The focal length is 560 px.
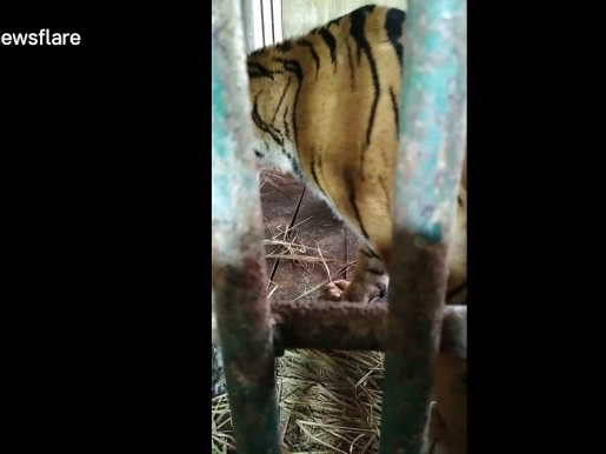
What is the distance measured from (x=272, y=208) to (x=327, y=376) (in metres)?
1.20

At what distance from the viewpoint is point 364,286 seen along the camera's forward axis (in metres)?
1.81

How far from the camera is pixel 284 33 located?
1.50m

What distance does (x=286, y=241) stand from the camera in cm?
217

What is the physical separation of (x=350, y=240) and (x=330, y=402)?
111cm

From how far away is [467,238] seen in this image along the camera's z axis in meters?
0.51

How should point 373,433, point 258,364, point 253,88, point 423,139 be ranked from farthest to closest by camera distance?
point 253,88 > point 373,433 > point 258,364 > point 423,139

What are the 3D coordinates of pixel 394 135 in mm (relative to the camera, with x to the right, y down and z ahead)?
(194, -193, 1171)

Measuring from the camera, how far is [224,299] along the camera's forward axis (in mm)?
515

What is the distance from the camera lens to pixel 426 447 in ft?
1.87

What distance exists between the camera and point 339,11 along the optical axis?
5.24 ft

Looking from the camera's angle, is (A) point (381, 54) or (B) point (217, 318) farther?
(A) point (381, 54)

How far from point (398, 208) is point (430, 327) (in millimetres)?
113

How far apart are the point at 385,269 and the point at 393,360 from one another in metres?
1.24

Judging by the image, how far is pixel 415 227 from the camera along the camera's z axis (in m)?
0.47

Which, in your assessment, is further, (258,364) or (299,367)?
(299,367)

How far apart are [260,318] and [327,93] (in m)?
0.91

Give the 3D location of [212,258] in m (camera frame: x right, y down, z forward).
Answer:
(-0.08, 0.03, 0.51)

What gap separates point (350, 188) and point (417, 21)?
2.94 ft

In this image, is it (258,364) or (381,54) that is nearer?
(258,364)

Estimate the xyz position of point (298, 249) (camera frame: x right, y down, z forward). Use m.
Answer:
(-0.02, 0.09, 2.12)

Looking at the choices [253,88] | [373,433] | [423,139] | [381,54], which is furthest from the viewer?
[253,88]

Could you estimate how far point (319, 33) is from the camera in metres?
1.41
